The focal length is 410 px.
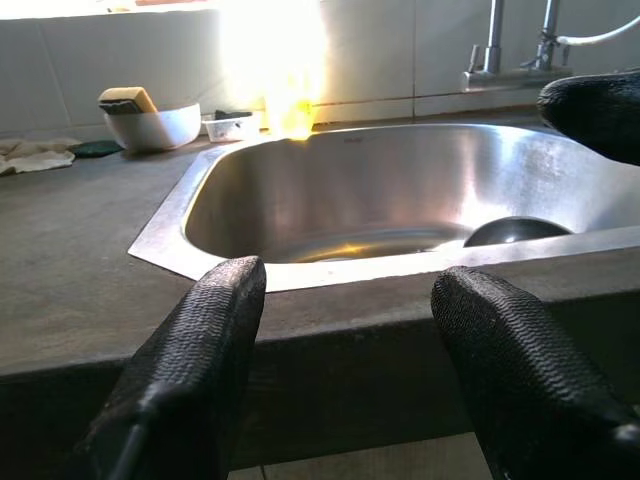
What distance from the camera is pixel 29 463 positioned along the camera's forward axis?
181 millimetres

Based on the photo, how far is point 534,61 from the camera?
1.958 ft

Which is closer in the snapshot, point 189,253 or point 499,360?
point 499,360

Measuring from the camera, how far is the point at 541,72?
59.2 cm

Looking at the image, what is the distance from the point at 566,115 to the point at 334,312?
0.125 meters

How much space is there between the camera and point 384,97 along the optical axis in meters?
0.688

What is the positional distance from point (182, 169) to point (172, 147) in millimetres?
130

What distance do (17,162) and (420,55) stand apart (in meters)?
0.620

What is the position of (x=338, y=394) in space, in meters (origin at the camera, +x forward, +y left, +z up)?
(0.185, -0.007, -0.070)

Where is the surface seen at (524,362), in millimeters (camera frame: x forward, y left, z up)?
(64, -32, -19)

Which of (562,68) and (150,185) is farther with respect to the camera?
(562,68)

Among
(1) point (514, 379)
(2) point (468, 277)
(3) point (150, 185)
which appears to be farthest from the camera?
(3) point (150, 185)

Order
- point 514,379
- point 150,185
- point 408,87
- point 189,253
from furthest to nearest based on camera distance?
point 408,87, point 150,185, point 189,253, point 514,379

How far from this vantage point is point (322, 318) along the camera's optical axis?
0.180 meters

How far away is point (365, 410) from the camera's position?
0.192m

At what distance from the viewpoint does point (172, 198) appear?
0.369 metres

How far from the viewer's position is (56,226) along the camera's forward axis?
1.062 feet

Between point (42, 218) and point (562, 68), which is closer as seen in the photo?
point (42, 218)

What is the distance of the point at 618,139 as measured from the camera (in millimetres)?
152

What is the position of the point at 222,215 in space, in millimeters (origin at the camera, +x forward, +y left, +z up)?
(483, 119, 29)

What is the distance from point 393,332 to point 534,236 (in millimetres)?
375

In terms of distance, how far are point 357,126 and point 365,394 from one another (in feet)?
1.776

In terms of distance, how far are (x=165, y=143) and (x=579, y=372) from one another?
0.595 metres
